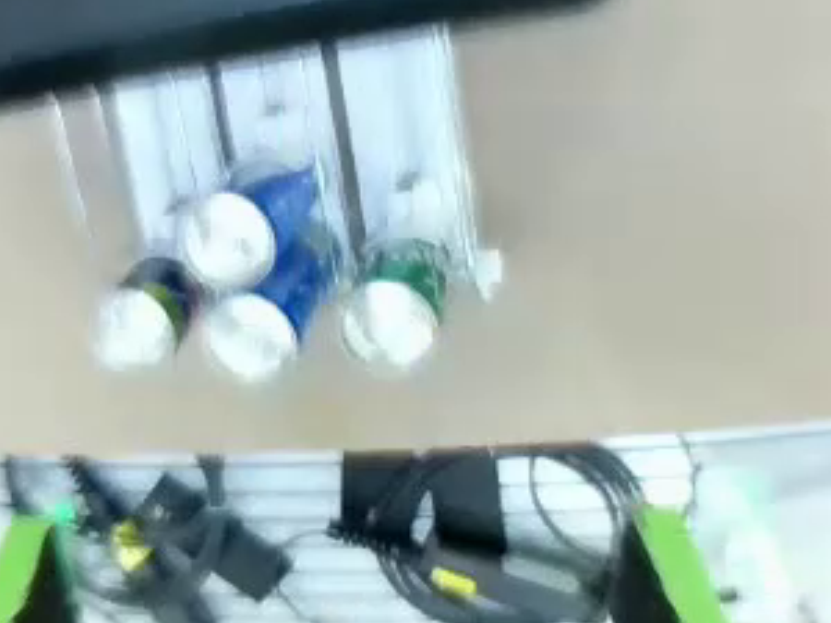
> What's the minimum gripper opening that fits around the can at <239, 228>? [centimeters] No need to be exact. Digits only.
4
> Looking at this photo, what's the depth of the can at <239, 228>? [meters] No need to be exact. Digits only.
0.49
